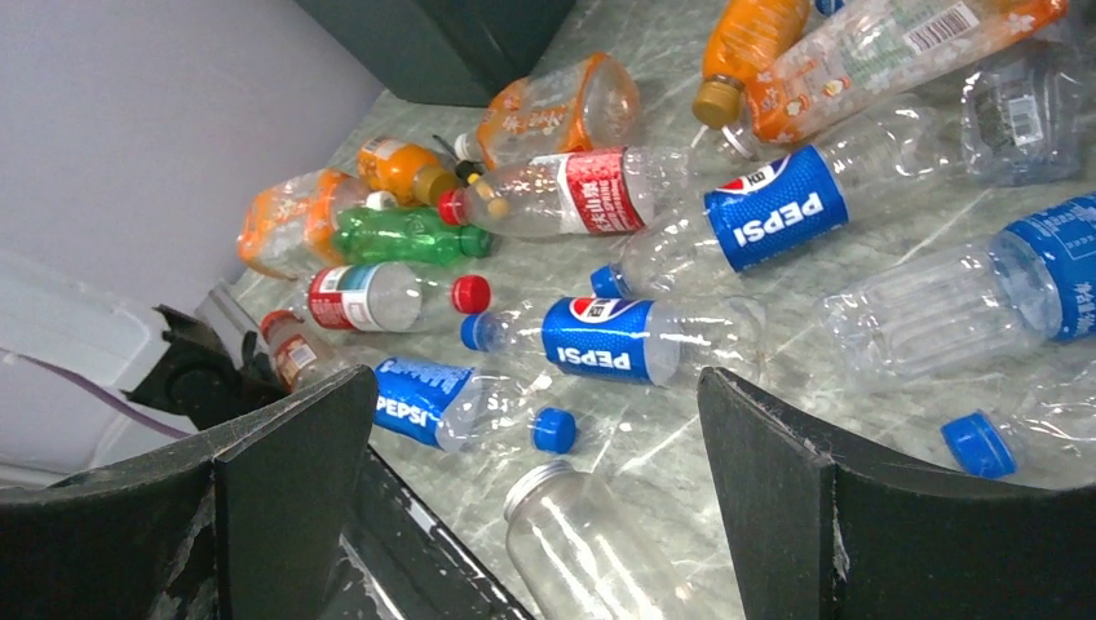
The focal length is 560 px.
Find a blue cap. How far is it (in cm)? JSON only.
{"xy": [972, 438], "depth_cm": 26.4}
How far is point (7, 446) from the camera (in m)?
0.637
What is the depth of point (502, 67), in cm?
58.4
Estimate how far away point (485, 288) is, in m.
0.466
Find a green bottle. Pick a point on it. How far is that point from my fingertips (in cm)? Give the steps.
Where the fingertips would meet: pixel (536, 378), depth ~ 14.9 cm
Green bottle: pixel (397, 233), depth ~ 51.6 cm
Ahead = object depth - fingertip depth = 51.6 - 14.9 = 36.7 cm
Right of the fingertips ~ -14.2 cm
Down from the fingertips ~ -8.7 cm
Distance = sqrt(ahead**2 + right**2 + down**2) = sqrt(36.7**2 + (-14.2)**2 + (-8.7)**2) = 40.3 cm
